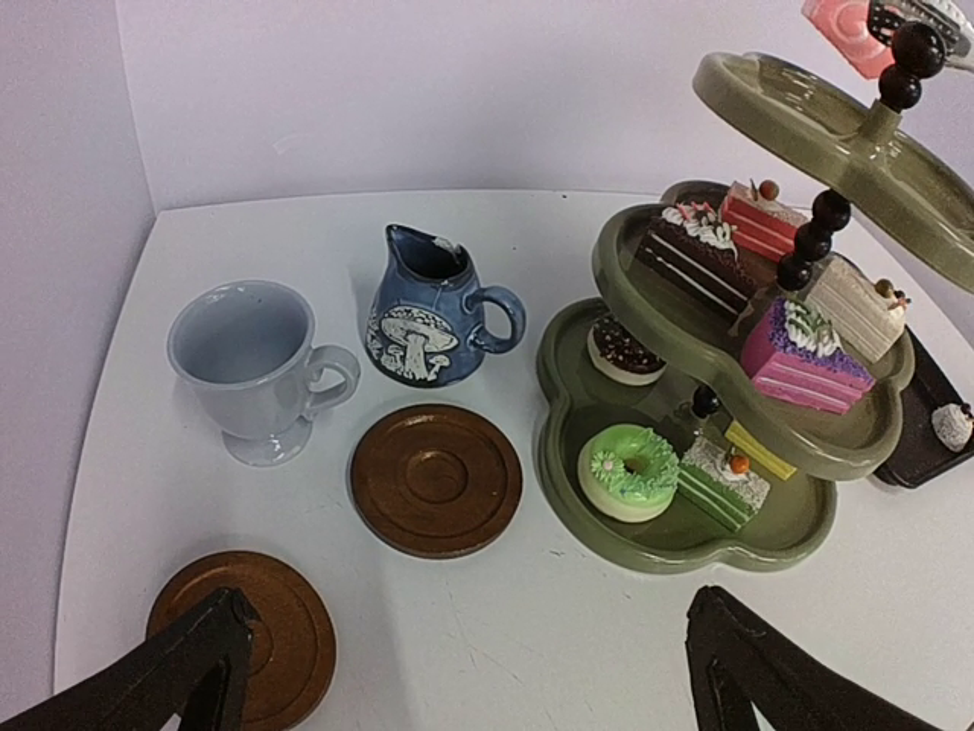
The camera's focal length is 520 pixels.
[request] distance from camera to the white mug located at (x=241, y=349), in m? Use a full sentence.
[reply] From the lens, the white mug located at (x=241, y=349) is about 0.310 meters away.
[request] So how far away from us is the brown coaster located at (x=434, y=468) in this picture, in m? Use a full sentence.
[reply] Measured from the camera, the brown coaster located at (x=434, y=468) is 0.330 meters away.
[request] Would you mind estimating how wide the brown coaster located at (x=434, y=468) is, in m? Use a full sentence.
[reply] For the brown coaster located at (x=434, y=468), the width is 0.107 meters.
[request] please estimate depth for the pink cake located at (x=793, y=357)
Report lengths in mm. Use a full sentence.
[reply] The pink cake located at (x=793, y=357) sits 216 millimeters from the camera.
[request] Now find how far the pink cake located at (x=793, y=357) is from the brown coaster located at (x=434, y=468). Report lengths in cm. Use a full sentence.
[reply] A string stretched from the brown coaster located at (x=434, y=468) to the pink cake located at (x=793, y=357) would measure 22.4 centimeters.
